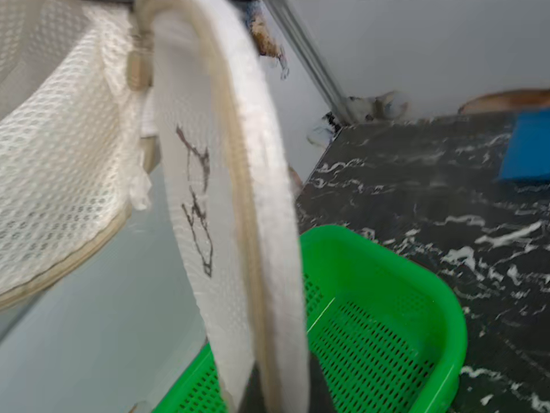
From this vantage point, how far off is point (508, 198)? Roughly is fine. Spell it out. forty-nine centimetres
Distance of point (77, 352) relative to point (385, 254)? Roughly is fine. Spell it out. forty-five centimetres
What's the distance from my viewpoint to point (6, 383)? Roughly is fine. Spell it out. fifty-three centimetres
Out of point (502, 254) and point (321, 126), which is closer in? point (502, 254)
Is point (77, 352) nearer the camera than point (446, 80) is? yes
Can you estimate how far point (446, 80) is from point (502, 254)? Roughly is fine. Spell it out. thirty-five centimetres
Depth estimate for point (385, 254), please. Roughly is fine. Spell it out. forty-four centimetres
